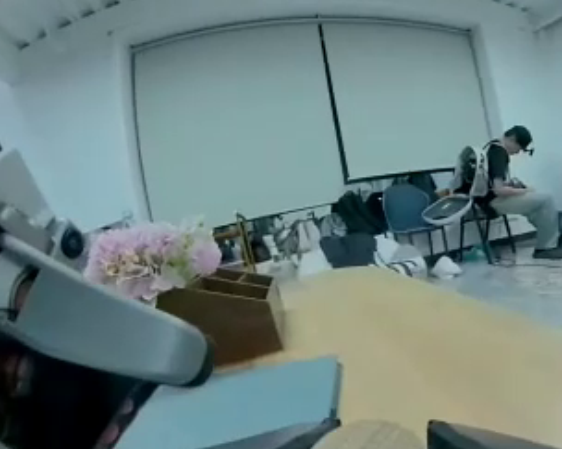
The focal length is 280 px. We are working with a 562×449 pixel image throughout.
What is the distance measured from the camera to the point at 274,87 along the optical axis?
2.62 meters

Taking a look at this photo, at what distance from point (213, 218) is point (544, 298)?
2566 mm

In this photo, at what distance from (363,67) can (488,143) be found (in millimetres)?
1440

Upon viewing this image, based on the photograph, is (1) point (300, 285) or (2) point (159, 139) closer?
(1) point (300, 285)

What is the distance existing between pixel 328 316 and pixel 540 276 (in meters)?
1.80

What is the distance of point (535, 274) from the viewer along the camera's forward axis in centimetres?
135.0

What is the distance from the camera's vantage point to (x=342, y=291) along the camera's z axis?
616 mm

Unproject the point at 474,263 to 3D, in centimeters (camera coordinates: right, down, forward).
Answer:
(165.5, 29.2, 201.0)

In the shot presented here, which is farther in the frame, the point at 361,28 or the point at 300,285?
the point at 361,28

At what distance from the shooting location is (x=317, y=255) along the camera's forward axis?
2180 mm

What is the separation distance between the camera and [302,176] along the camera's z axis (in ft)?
8.54

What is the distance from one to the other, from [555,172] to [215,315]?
12.691 feet

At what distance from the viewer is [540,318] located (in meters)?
0.85

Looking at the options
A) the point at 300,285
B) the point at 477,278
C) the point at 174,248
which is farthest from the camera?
the point at 477,278

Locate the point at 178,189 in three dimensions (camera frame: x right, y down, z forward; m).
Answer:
(-0.904, -0.316, 2.598)

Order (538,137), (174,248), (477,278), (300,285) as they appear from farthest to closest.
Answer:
1. (538,137)
2. (477,278)
3. (300,285)
4. (174,248)

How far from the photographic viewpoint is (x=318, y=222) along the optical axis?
250.2 cm

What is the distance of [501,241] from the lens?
2.35 metres

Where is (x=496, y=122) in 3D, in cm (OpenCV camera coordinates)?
(223.8, -126.4, 244.9)

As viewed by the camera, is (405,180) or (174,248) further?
(405,180)

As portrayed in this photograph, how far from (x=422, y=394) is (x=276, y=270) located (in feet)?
1.84

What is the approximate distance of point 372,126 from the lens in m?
2.60

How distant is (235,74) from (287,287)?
2.46m
